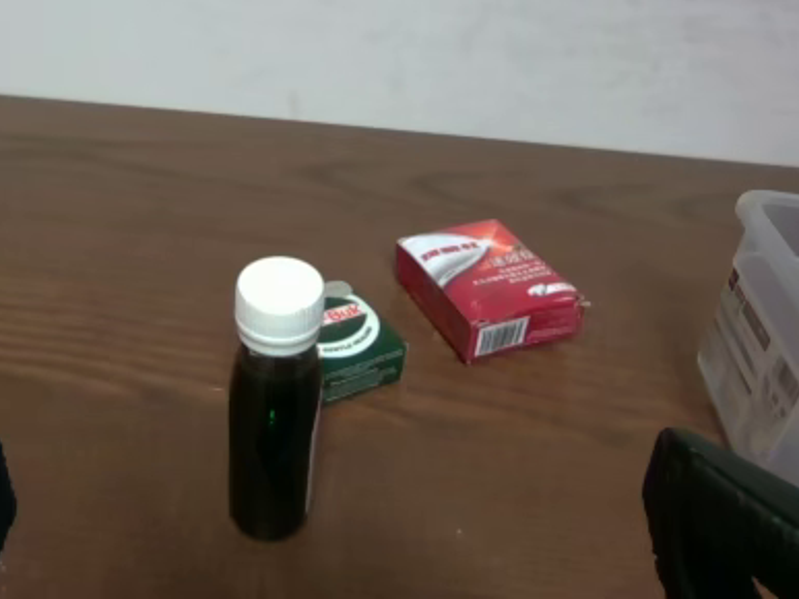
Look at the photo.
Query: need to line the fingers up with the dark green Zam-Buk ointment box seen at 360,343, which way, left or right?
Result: right
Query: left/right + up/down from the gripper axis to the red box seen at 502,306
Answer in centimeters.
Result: right 10 cm / down 12 cm
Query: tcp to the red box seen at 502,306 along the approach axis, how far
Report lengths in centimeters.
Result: about 22 cm
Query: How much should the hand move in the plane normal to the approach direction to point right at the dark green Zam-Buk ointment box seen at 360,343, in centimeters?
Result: right 2 cm / down 12 cm
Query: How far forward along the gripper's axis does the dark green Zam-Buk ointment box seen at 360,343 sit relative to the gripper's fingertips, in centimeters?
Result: about 20 cm
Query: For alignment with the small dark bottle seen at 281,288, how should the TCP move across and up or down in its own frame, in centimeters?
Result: left 1 cm / down 4 cm
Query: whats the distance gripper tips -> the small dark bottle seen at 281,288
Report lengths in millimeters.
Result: about 122 mm
